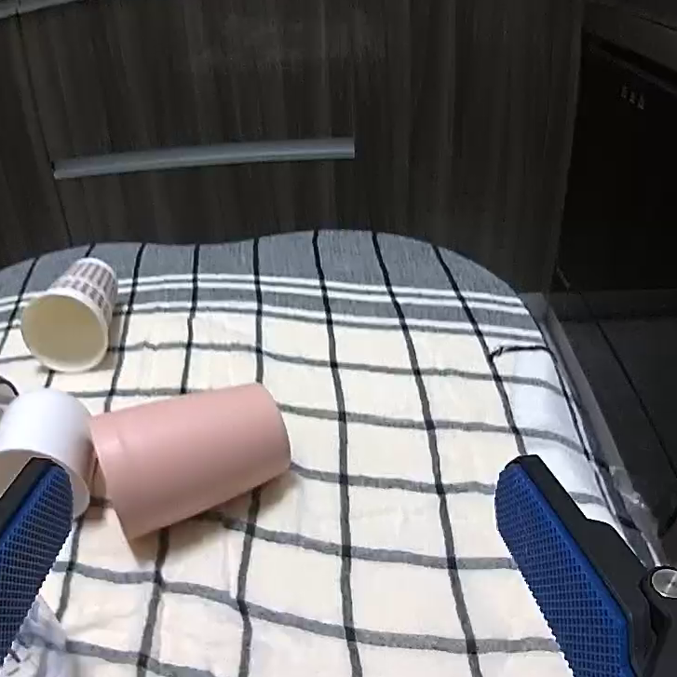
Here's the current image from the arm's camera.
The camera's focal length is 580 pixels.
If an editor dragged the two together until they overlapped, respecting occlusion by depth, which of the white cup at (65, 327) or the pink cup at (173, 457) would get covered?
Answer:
the white cup
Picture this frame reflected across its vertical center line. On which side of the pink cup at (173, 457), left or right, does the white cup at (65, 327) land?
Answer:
right
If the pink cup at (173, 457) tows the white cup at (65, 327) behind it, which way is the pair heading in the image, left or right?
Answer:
right
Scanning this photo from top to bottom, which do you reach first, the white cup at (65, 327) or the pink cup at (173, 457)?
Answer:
the white cup
